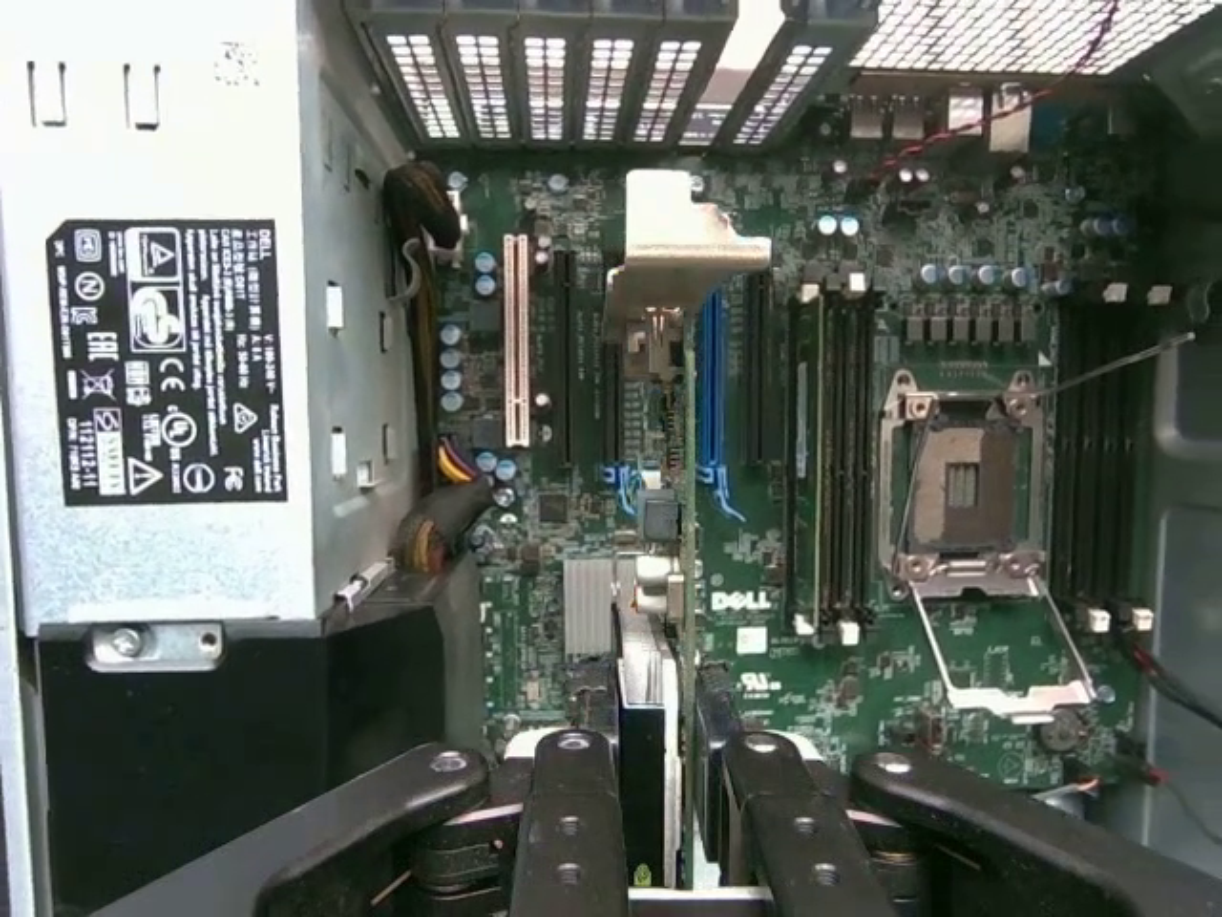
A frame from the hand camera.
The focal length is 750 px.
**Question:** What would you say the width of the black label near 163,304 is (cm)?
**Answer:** It measures about 4.9 cm.

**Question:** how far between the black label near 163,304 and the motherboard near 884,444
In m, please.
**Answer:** I'd say 0.277 m.

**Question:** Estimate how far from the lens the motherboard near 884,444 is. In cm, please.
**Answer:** Roughly 33.1 cm.

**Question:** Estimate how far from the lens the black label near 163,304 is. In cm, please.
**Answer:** About 16.9 cm from the camera.

